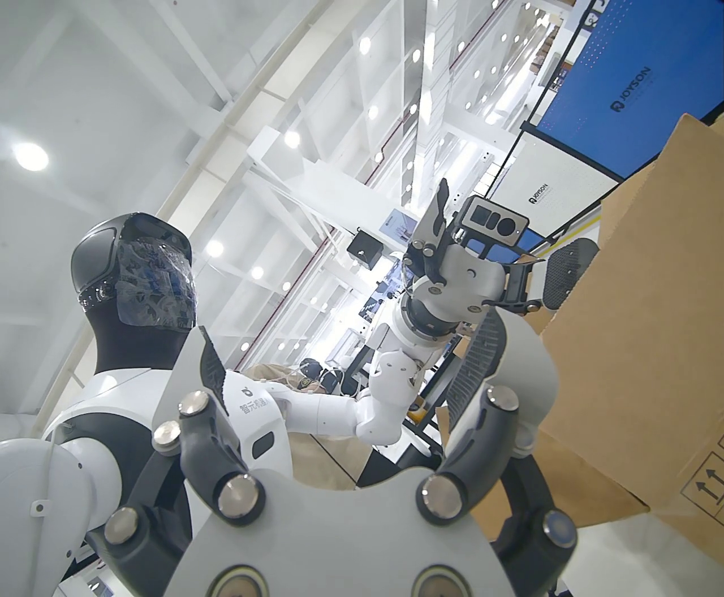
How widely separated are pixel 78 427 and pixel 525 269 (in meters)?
0.487

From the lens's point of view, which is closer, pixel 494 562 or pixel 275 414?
pixel 494 562

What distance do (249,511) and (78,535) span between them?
324 mm

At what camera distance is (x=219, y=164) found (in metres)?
3.640

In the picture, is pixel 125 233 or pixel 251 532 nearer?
pixel 251 532

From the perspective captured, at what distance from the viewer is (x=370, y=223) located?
4384mm

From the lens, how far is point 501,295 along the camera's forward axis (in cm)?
23.2

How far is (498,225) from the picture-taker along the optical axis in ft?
0.914

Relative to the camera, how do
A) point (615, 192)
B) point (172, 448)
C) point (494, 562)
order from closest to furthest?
point (494, 562) → point (172, 448) → point (615, 192)

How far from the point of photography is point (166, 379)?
0.376 metres

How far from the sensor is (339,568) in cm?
5.0

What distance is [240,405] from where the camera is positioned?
39.3 centimetres

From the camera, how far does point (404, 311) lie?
1.020ft

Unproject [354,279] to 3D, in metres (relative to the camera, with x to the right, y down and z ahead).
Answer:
(-0.034, -0.414, 6.228)

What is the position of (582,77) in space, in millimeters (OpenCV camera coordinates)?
(1672, -1649, 1800)

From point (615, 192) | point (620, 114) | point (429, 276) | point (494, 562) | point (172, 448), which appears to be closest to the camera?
point (494, 562)

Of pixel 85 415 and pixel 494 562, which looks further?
pixel 85 415

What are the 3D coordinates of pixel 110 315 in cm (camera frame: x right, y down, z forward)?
(-37.5, 2.3, 40.3)

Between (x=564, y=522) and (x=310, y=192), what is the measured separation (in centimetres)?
491.2

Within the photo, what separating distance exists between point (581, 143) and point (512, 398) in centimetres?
324.2

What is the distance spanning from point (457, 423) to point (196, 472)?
0.226ft

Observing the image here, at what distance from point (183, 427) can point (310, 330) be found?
22.026 feet

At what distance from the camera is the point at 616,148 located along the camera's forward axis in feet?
6.851
